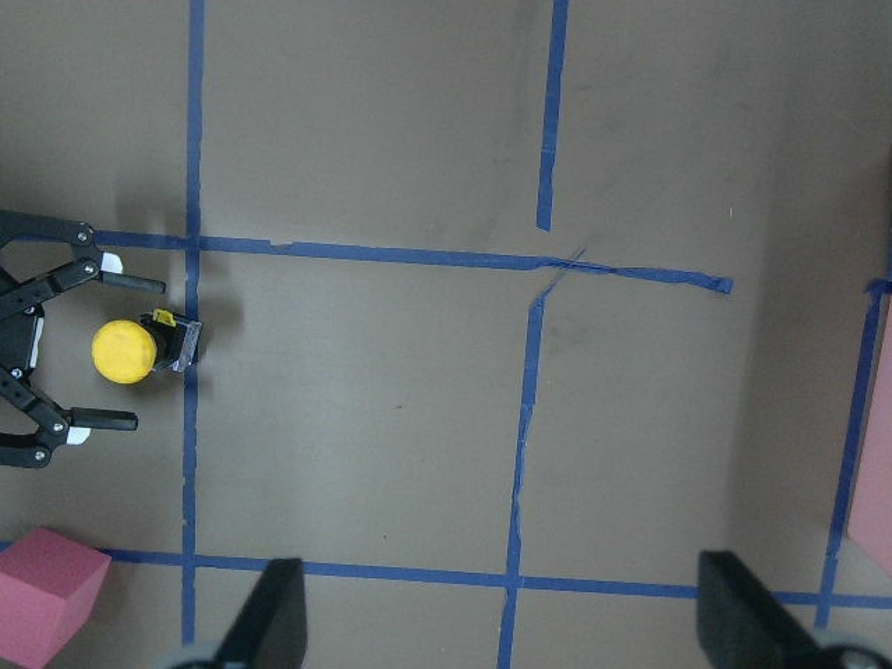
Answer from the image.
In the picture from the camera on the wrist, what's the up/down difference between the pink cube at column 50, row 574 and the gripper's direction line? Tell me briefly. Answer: Estimate: 0.135 metres down.
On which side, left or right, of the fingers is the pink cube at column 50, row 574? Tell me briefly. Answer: The pink cube at column 50, row 574? left.
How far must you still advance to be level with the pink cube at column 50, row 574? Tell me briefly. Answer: The pink cube at column 50, row 574 is 0.267 metres ahead.
